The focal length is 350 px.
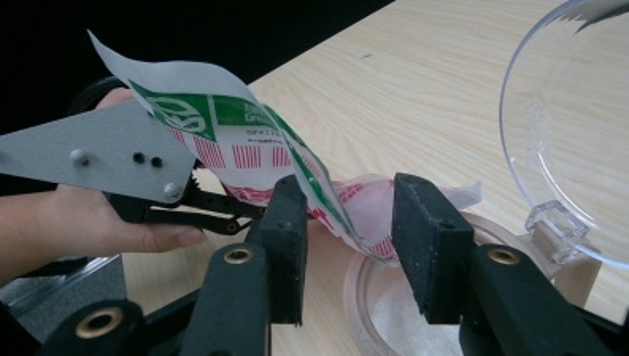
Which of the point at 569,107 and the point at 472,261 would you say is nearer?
the point at 472,261

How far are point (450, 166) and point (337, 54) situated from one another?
0.935 feet

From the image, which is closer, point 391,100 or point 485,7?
point 391,100

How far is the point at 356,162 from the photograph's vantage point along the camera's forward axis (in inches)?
13.23

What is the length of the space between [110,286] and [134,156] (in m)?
1.266

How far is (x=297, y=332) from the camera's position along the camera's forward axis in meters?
0.237

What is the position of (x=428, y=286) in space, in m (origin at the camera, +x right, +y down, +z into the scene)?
(0.026, 0.024, 0.077)

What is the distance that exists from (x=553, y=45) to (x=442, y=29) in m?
0.398

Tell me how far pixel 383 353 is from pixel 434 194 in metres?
0.069

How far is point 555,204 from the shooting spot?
12.8cm

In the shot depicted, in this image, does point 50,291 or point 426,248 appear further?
point 50,291

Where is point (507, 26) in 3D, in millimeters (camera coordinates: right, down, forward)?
(241, -190, 424)

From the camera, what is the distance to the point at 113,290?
45.79 inches

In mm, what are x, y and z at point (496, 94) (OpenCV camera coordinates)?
(183, -84, 342)

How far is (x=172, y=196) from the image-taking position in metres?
0.145

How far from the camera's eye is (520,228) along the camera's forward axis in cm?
23.9

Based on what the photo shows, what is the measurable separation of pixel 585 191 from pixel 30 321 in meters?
1.566

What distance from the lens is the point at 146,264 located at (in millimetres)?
328

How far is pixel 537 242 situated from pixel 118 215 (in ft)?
0.713

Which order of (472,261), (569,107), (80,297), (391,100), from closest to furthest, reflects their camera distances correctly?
(472,261)
(569,107)
(391,100)
(80,297)

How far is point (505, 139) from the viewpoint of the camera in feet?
0.446

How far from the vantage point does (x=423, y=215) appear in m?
0.080

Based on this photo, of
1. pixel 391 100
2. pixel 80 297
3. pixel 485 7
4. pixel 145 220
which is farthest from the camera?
pixel 80 297
